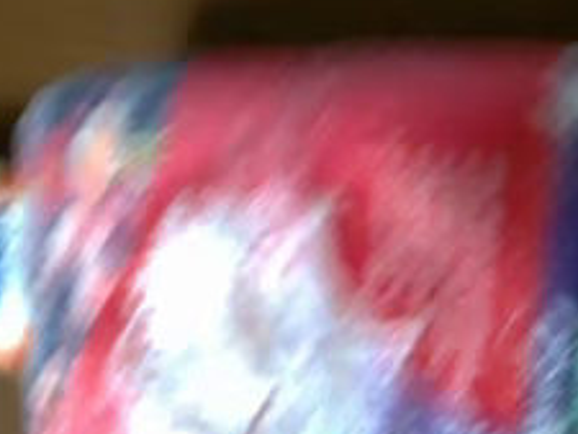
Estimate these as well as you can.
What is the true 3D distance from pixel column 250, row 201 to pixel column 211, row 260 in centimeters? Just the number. 1.4
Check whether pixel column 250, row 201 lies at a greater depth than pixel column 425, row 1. no
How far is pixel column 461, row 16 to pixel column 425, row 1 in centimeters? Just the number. 0.9
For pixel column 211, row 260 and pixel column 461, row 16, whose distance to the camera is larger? pixel column 461, row 16
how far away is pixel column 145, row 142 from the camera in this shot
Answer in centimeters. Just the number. 16.3
